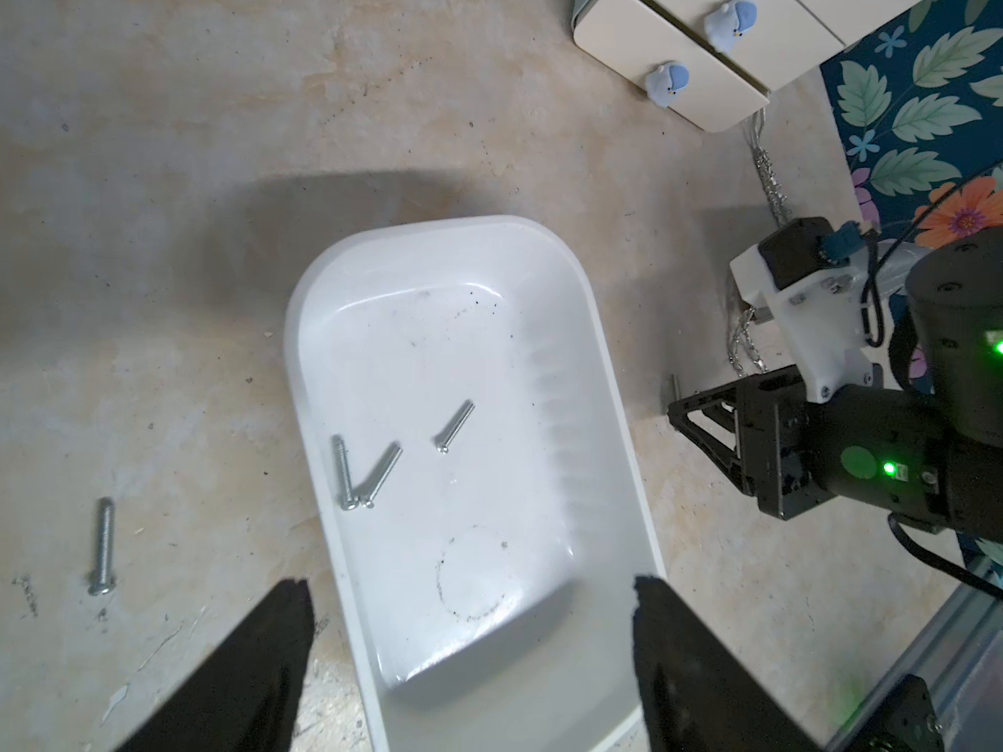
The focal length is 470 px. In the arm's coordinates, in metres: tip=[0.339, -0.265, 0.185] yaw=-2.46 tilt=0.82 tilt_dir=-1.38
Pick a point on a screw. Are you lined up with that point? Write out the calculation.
Screw: pixel (103, 581)
Spot straight below the gripper: (341, 511)
Error right in the picture ≈ -0.096 m
Error up in the picture ≈ -0.021 m
Picture right, in the arm's axes = (cos(yaw), sin(yaw)) = (cos(-2.46), sin(-2.46)) = (-0.777, -0.630)
Picture up, in the arm's axes = (-sin(yaw), cos(yaw)) = (0.630, -0.777)
Move = error right · picture right + error up · picture up = -0.096 · (-0.777, -0.630) + (-0.021) · (0.630, -0.777) = (0.061, 0.077) m
Target = tip + move = (0.339, -0.265) + (0.061, 0.077) = (0.400, -0.188) m
Length of the move = √(0.061² + 0.077²) = 0.098 m
Lined up (within 0.02 m)? 0.098 ≥ 0.02, so no
